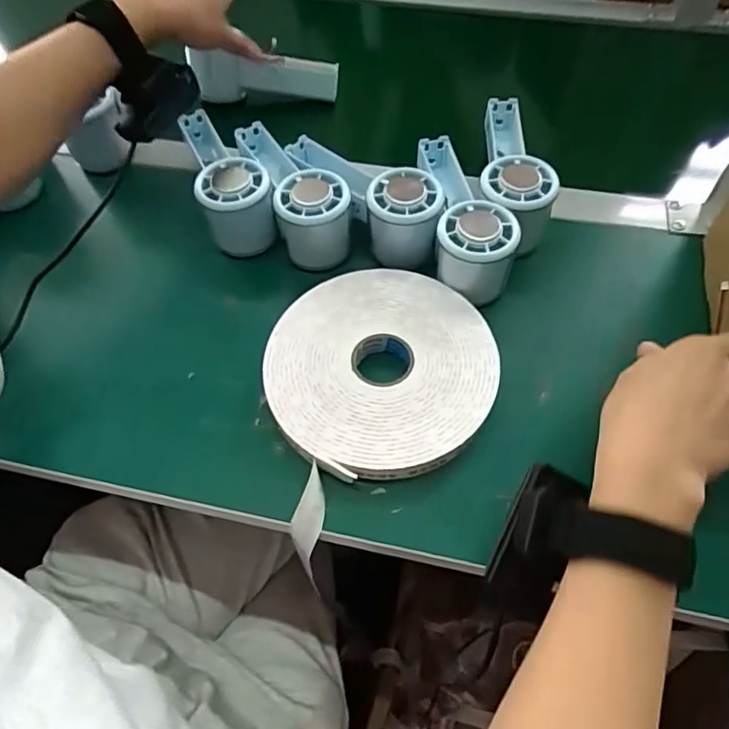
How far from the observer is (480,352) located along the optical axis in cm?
38.0

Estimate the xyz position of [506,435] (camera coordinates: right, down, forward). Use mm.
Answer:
(96, 48, 371)

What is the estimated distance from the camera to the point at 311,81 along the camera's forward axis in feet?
1.81

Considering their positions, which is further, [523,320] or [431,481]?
[523,320]

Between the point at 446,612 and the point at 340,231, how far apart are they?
549 millimetres

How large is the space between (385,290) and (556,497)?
0.659 feet

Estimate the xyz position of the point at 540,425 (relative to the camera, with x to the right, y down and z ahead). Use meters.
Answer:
(0.119, 0.041, 0.373)

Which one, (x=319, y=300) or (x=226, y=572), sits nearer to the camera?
(x=319, y=300)

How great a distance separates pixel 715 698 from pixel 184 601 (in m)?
0.58

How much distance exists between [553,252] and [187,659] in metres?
0.44

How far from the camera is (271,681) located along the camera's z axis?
0.46 m

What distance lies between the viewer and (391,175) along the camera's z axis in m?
0.42

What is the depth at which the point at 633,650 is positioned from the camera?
23.0cm

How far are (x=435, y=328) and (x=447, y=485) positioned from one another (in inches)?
4.34

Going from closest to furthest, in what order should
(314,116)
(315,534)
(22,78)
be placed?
1. (315,534)
2. (22,78)
3. (314,116)

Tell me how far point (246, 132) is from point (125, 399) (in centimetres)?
25.7

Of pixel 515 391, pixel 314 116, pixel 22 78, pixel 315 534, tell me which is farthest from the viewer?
pixel 314 116

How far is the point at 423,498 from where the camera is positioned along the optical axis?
349 millimetres

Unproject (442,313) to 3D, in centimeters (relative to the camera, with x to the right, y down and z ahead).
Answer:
(5.6, -3.7, 39.7)

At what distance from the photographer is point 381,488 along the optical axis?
35.1 centimetres

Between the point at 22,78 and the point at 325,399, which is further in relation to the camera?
the point at 22,78

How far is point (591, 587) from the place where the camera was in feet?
0.79

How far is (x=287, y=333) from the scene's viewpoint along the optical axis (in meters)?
0.39
